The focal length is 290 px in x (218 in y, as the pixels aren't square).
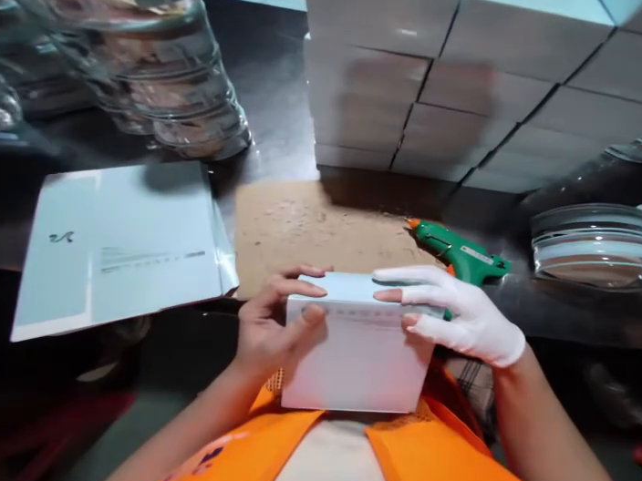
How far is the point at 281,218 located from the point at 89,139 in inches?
17.02

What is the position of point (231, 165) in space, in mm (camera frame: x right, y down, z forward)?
(-156, -180, 547)

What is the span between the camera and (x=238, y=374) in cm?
27.9

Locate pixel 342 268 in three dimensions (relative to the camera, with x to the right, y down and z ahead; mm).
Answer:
(33, 54, 426)

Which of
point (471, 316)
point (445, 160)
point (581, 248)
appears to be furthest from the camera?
point (445, 160)

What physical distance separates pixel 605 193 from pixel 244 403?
861mm

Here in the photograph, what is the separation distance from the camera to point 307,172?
52.2cm

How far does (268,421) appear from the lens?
30.7 centimetres

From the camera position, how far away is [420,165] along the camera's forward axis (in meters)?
0.47

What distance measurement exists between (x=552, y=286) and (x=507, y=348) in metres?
0.26

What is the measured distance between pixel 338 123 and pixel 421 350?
38.6 centimetres

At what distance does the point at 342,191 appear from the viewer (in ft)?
1.62

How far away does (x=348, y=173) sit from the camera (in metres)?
0.52

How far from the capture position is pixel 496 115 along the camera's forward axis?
310mm

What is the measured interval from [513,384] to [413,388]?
94 mm

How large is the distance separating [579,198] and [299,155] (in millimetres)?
695

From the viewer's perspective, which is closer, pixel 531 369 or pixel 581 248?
pixel 531 369

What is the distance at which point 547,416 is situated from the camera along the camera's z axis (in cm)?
25.0

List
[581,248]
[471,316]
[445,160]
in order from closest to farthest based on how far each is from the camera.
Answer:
[471,316]
[581,248]
[445,160]

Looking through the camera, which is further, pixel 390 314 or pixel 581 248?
pixel 581 248

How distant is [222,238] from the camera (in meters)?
0.44

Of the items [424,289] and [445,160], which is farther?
[445,160]

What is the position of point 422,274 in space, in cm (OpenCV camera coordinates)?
(9.4, 4.2, 25.9)
